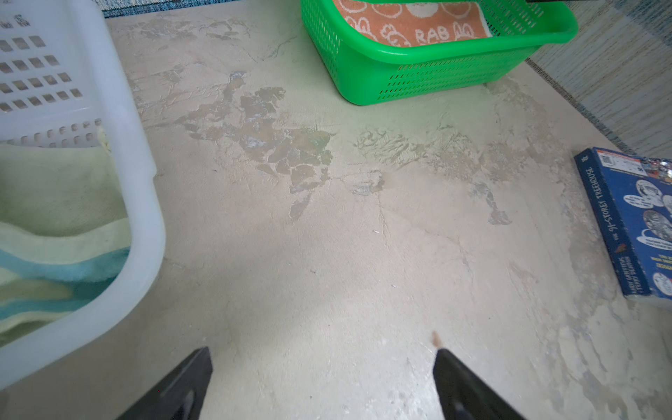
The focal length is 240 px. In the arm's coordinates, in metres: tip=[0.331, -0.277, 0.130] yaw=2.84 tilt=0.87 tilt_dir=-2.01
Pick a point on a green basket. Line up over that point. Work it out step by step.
Green basket: pixel (376, 73)
Spot straight below the gripper: (299, 322)
Error right in the image ≈ 0.075 m
Error up in the image ≈ 0.231 m
Image right, in the arm's axes = (cos(yaw), sin(yaw)) = (cos(2.84), sin(2.84)) = (-0.955, 0.297)
Image up, in the arm's axes = (-sin(yaw), cos(yaw)) = (-0.297, -0.955)
Move = error right · image right + error up · image up = 0.075 · (-0.955, 0.297) + 0.231 · (-0.297, -0.955) = (-0.140, -0.198) m
Target = tip + move = (0.331, -0.277) + (-0.140, -0.198) = (0.191, -0.475) m
Distance to move = √((-0.140)² + (-0.198)²) = 0.242 m
Lined up before the move (within 0.02 m)? 0.242 ≥ 0.02, so no
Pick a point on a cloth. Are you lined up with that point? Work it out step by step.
Cloth: pixel (407, 25)
Spot straight below the gripper: (299, 322)
Error right in the image ≈ 0.153 m
Error up in the image ≈ 0.377 m
Image right, in the arm's axes = (cos(yaw), sin(yaw)) = (cos(2.84), sin(2.84)) = (-0.955, 0.297)
Image up, in the arm's axes = (-sin(yaw), cos(yaw)) = (-0.297, -0.955)
Move = error right · image right + error up · image up = 0.153 · (-0.955, 0.297) + 0.377 · (-0.297, -0.955) = (-0.258, -0.315) m
Target = tip + move = (0.331, -0.277) + (-0.258, -0.315) = (0.073, -0.592) m
Distance to move = √((-0.258)² + (-0.315)²) = 0.407 m
Lined up (within 0.02 m)? 0.407 ≥ 0.02, so no
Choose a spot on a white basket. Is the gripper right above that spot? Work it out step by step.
White basket: pixel (61, 72)
Spot straight below the gripper: (299, 322)
Error right in the image ≈ -0.225 m
Error up in the image ≈ 0.200 m
Image right, in the arm's axes = (cos(yaw), sin(yaw)) = (cos(2.84), sin(2.84)) = (-0.955, 0.297)
Image up, in the arm's axes = (-sin(yaw), cos(yaw)) = (-0.297, -0.955)
Move = error right · image right + error up · image up = -0.225 · (-0.955, 0.297) + 0.200 · (-0.297, -0.955) = (0.155, -0.258) m
Target = tip + move = (0.331, -0.277) + (0.155, -0.258) = (0.486, -0.535) m
Distance to move = √(0.155² + (-0.258)²) = 0.301 m
Lined up (within 0.02 m)? 0.301 ≥ 0.02, so no
